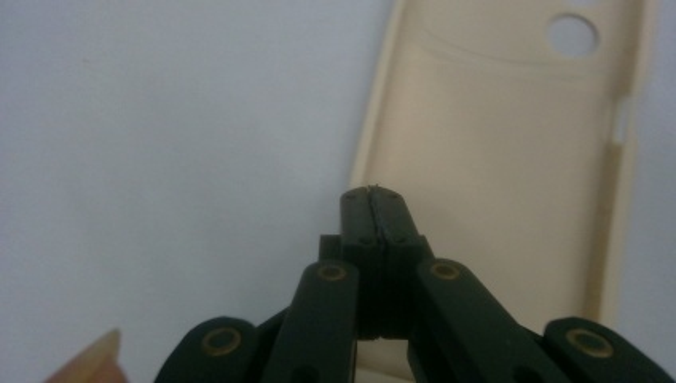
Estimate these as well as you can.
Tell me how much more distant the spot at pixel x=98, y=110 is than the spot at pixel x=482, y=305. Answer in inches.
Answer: 3.1 inches
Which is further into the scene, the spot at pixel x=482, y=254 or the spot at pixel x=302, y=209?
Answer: The spot at pixel x=302, y=209
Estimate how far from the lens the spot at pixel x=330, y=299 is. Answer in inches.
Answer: 2.4 inches
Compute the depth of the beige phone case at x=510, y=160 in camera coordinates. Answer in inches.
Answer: 4.9 inches
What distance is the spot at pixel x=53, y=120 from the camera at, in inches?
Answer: 5.5 inches
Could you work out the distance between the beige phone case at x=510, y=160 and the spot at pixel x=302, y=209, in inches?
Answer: 3.0 inches
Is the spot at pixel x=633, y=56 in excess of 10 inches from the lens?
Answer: No
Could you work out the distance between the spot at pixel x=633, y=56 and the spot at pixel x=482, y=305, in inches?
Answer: 4.9 inches
